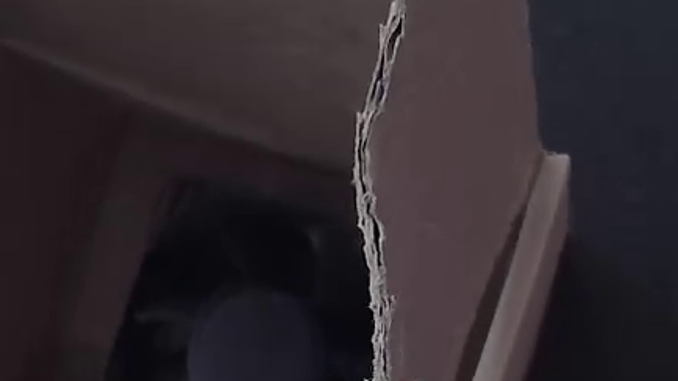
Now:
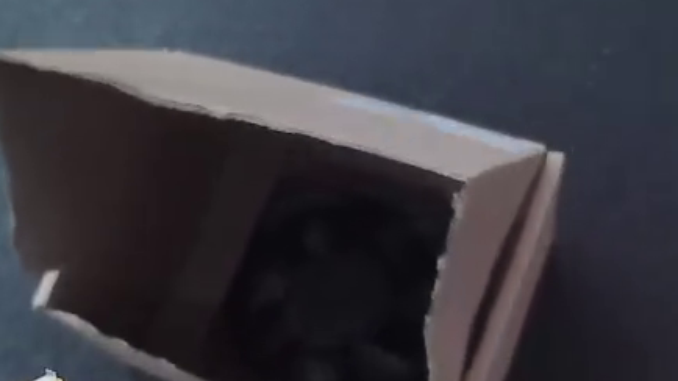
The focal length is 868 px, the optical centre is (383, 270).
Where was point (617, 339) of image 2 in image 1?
[666, 367]
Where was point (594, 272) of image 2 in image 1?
[627, 271]
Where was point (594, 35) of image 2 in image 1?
out of view
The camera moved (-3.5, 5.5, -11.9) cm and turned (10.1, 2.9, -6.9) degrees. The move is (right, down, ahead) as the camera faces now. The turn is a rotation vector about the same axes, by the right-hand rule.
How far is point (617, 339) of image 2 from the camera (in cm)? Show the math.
In image 1: (666, 367)
Lens distortion: too large to triangulate
Depth ≈ 37.1 cm
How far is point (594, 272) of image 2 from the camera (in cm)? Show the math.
In image 1: (627, 271)
Lens distortion: too large to triangulate
Depth ≈ 38.4 cm
